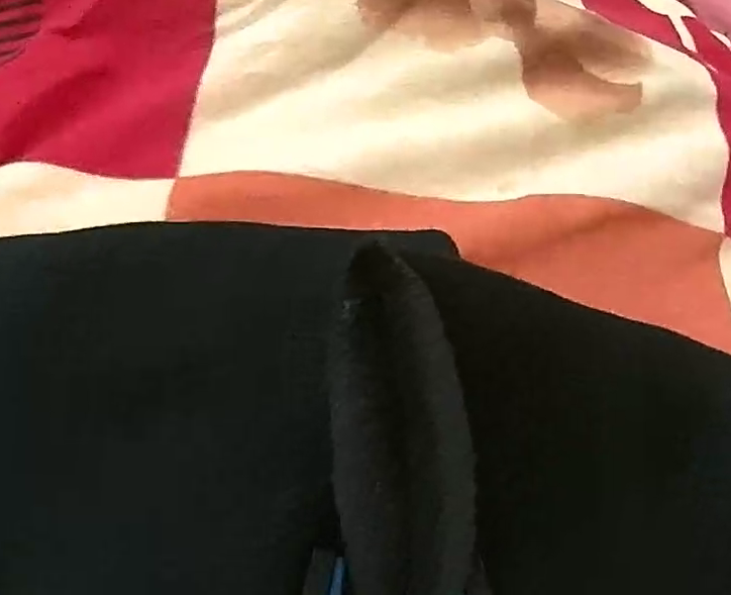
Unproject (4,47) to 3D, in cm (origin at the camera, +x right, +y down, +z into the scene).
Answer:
(-15.9, -12.0, 23.1)

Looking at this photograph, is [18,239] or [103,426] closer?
[103,426]

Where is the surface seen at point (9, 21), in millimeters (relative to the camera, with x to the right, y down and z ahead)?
(-160, -135, 233)

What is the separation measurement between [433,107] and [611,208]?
8.5 centimetres

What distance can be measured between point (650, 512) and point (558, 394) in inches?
1.70

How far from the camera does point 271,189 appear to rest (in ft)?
0.713

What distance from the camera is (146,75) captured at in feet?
0.777

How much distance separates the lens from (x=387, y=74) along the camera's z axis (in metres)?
0.255

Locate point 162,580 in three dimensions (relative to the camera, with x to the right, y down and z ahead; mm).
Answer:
(-43, 56, 114)

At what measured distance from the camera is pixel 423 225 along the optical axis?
226 mm

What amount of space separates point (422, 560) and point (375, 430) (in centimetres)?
2.7

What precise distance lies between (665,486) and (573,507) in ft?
0.115

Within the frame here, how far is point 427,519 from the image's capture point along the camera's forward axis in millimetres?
107

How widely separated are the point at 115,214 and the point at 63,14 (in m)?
0.117

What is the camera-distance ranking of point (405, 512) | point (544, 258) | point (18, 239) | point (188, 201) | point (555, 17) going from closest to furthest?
point (405, 512), point (18, 239), point (188, 201), point (544, 258), point (555, 17)

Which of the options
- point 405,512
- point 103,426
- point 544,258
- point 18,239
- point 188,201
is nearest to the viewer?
point 405,512

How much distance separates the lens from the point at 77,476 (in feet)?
0.404

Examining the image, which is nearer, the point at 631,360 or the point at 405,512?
the point at 405,512

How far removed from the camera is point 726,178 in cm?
28.0

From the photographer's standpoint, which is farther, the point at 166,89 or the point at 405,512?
the point at 166,89

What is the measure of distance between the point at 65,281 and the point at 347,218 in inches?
4.00

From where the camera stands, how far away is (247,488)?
0.128m

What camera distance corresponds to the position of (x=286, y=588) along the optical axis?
0.384ft
